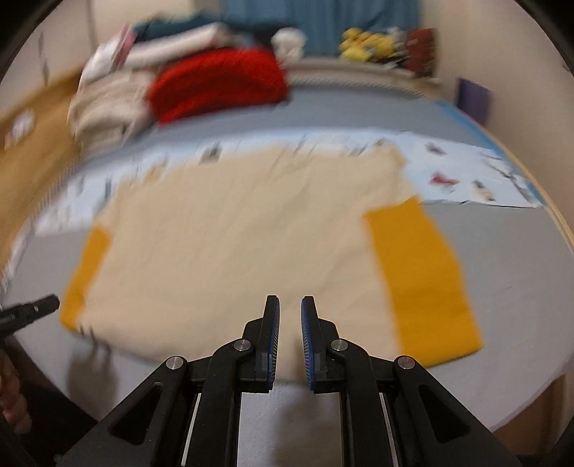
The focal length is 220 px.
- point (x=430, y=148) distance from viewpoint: 50 cm
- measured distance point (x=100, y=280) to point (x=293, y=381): 34 cm
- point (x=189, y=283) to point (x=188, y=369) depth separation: 19 cm
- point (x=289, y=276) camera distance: 27 cm
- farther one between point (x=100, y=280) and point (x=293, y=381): point (x=100, y=280)
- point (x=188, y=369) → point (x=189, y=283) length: 21 cm
